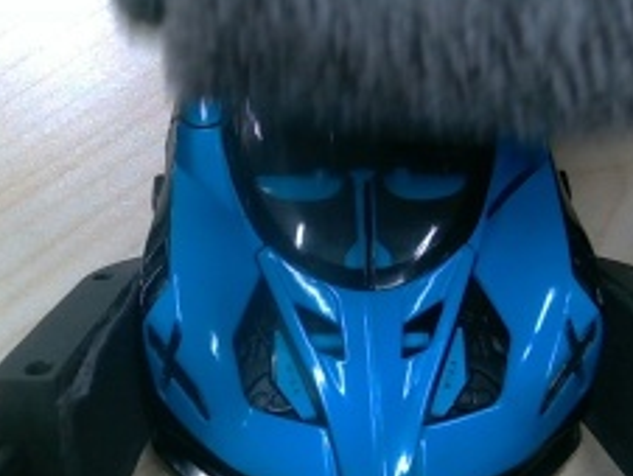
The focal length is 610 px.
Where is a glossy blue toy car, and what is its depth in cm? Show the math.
Position in the image: (368, 289)
Edges: (140, 305), (595, 365)
Apparent size = sqrt((595 - 140)^2 + (365 - 305)^2) = 459 px
Actual size ≈ 5.9 cm
Distance = focal length * actual size / apparent size = 610 * 5.9 / 459 = 7.8 cm
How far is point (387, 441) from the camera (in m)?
0.07
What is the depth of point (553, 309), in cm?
7.8
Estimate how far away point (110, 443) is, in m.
0.07
